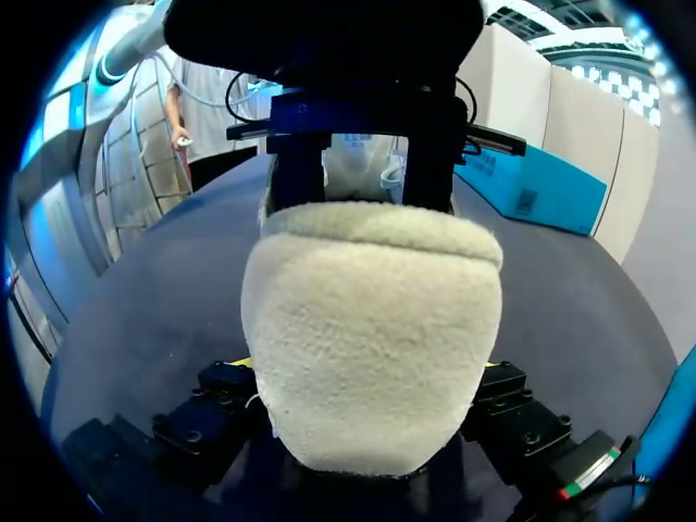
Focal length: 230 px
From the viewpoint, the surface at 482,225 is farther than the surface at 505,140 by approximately 0.240 m.
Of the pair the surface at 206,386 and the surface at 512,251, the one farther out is the surface at 512,251.
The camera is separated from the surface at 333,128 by 0.074 m.
